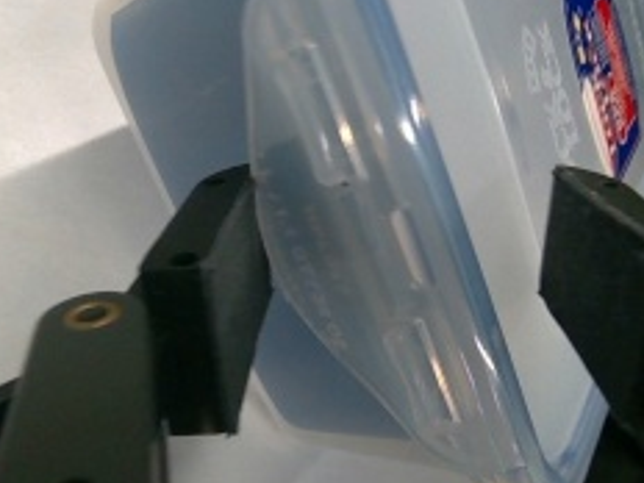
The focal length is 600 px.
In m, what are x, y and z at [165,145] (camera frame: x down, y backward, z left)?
(-0.020, -0.126, 0.032)

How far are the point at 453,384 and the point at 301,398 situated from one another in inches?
1.88

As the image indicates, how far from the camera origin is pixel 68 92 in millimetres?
156

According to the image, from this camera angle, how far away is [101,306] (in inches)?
3.08

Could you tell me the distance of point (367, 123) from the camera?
0.293 feet

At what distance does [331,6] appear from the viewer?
0.277 ft

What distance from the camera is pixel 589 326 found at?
0.09 meters

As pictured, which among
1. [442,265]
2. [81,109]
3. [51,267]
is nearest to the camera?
[442,265]

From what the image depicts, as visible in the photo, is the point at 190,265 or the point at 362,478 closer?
the point at 190,265

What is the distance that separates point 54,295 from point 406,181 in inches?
3.29

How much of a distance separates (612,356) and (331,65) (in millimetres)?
59

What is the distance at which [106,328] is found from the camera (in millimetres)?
74

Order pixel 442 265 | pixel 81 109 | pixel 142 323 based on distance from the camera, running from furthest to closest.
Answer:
pixel 81 109 > pixel 442 265 > pixel 142 323

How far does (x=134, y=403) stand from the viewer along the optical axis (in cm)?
6.2

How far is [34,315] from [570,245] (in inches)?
4.17

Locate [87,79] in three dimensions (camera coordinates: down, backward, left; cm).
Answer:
(-4.3, -16.1, 6.1)

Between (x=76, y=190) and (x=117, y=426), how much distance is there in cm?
10.0

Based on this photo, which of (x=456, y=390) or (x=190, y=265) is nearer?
(x=190, y=265)

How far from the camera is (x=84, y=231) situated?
0.470 feet

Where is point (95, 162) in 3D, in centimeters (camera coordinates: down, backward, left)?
(-2.0, -15.2, 5.5)

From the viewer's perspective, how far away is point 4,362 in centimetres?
12.3

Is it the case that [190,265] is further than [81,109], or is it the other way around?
[81,109]
